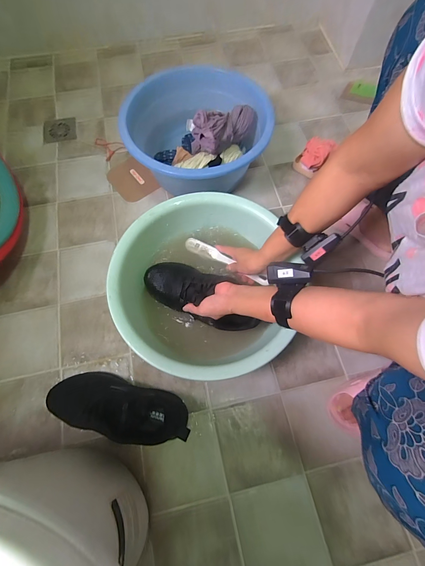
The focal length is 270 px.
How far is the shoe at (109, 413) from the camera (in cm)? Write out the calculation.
Opposite edges: (50, 388), (190, 432)
Physical span across the line of sight ~ 28.8 cm
Apparent span = sqrt((190 - 50)**2 + (432 - 388)**2) = 147 px
Depth = focal length * physical span / apparent span = 270 * 28.8 / 147 = 52.9 cm
